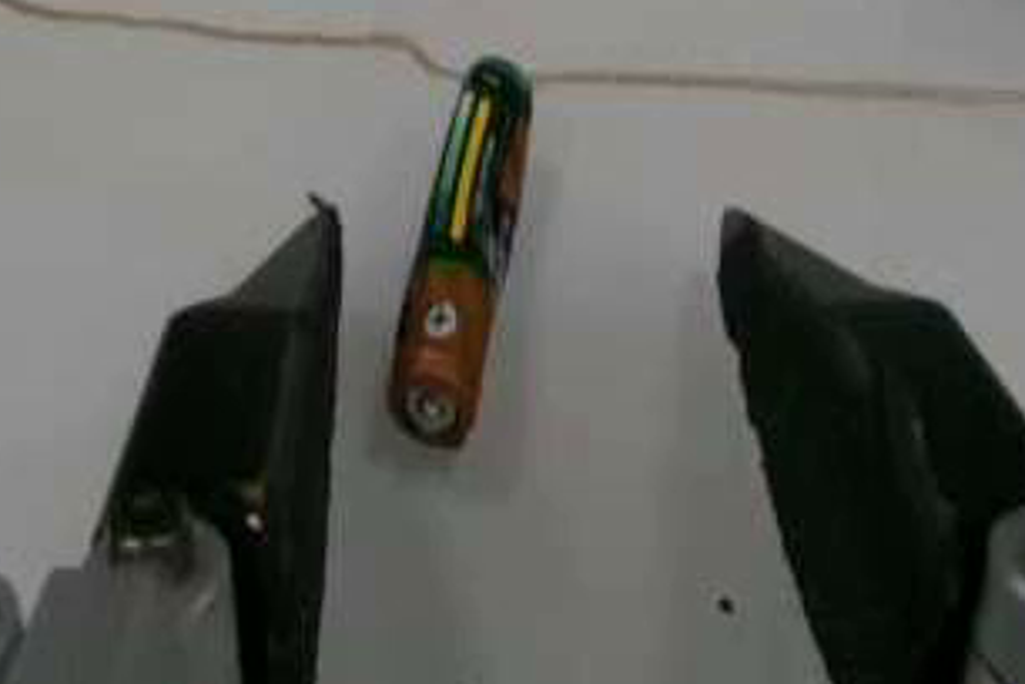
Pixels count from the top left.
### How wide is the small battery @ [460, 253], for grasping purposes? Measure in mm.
Around 11 millimetres across.

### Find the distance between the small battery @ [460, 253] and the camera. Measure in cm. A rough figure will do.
I'd estimate 12 centimetres.

